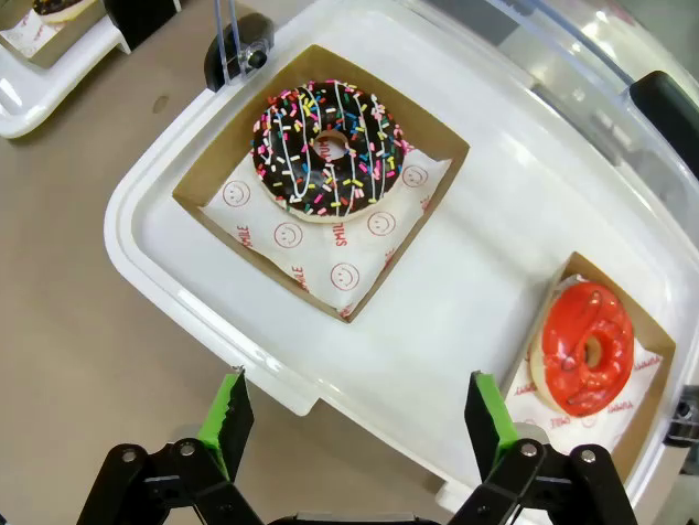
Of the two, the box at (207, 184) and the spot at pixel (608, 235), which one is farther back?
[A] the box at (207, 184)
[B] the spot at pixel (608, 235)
[B] the spot at pixel (608, 235)
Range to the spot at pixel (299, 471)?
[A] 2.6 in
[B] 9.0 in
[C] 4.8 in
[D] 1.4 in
[B] 9.0 in
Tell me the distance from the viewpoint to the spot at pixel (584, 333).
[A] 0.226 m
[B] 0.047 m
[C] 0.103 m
[A] 0.226 m
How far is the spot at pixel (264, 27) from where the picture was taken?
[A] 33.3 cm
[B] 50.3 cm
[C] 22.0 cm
[C] 22.0 cm
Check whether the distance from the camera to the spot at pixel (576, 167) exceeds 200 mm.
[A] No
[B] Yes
[B] Yes
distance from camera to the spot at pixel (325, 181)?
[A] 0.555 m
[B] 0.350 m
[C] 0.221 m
[C] 0.221 m
